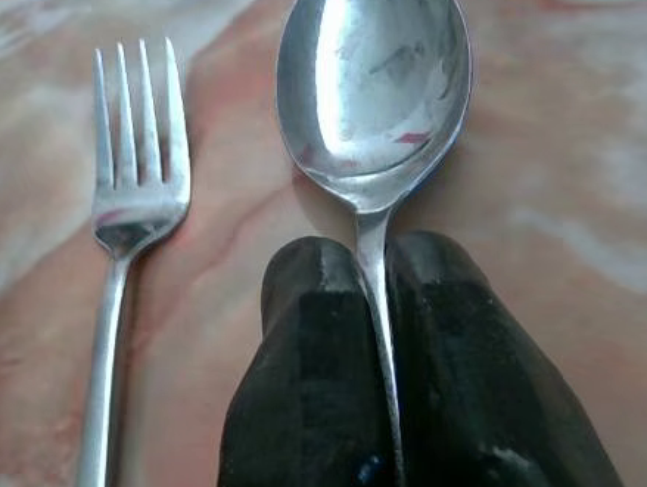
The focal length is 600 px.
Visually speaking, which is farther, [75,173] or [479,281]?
[75,173]

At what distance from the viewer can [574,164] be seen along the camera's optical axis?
132mm

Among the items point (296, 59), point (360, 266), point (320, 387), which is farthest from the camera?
point (296, 59)

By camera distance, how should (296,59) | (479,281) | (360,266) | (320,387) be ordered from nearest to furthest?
1. (320,387)
2. (479,281)
3. (360,266)
4. (296,59)

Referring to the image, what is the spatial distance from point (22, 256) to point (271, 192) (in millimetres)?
62

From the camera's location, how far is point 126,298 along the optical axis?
123 millimetres

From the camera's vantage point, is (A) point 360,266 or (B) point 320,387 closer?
(B) point 320,387

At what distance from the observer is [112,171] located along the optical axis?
0.471 ft

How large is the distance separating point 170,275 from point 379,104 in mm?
58

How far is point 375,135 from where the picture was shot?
0.420 feet

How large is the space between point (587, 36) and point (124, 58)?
123mm

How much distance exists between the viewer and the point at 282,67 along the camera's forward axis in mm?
136

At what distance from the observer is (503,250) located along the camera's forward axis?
0.123 m

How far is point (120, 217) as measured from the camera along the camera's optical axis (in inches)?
5.32

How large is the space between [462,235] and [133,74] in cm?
10.2

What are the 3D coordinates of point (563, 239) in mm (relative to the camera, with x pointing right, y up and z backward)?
(48, 1, -123)

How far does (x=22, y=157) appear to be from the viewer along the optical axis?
155mm

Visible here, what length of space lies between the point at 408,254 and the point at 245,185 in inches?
2.24

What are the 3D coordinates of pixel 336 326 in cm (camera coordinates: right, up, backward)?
(0.2, -1.0, -7.2)

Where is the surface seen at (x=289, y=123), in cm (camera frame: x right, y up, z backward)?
(-0.8, 2.7, -13.5)

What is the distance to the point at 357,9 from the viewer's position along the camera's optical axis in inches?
5.06

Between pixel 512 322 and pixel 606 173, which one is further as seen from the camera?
pixel 606 173

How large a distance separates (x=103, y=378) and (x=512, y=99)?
4.28 inches
